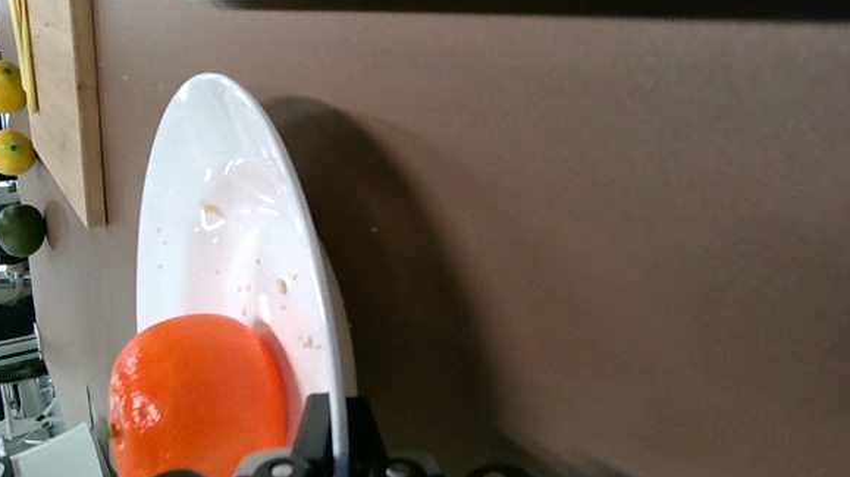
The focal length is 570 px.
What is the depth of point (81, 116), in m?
0.462
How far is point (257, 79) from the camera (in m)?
0.230
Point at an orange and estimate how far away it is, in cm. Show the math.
Pixel: (197, 398)
Edge pixels: (109, 402), (287, 402)
Size in the image = 287 − 109 = 178 px
True size ≈ 6.0 cm
Distance = focal length × true size ÷ size in the image = 570 × 6.0 ÷ 178 = 19.2 cm
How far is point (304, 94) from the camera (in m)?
0.202
